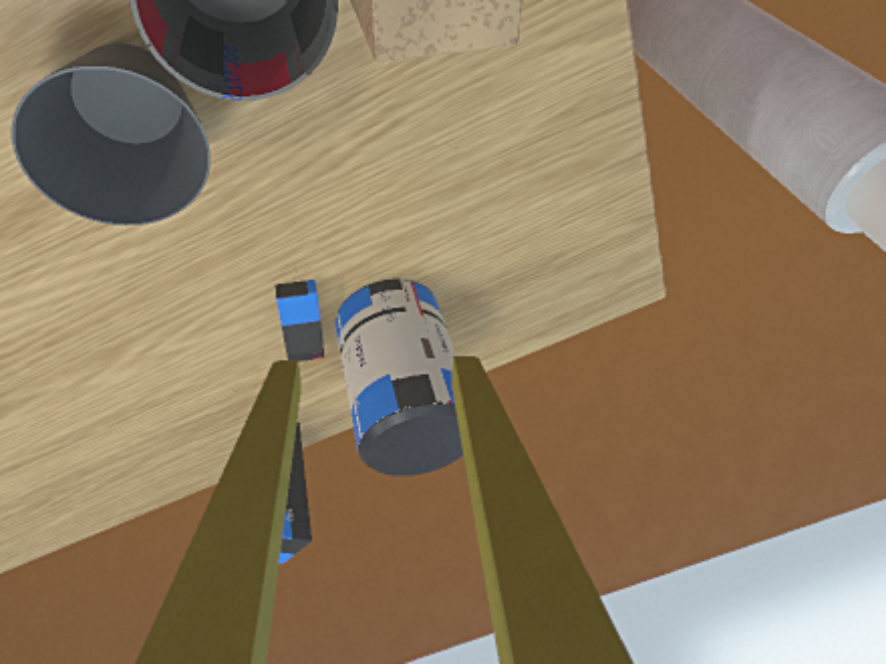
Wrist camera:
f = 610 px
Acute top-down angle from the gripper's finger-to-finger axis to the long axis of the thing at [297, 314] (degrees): 90
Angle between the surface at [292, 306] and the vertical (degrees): 88
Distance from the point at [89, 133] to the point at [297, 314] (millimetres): 166
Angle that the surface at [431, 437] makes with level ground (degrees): 0
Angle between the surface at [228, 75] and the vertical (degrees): 3
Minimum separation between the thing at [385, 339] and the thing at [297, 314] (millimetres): 10
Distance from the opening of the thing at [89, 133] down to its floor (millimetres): 49
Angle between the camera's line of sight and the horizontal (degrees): 39
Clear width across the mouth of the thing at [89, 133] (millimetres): 74
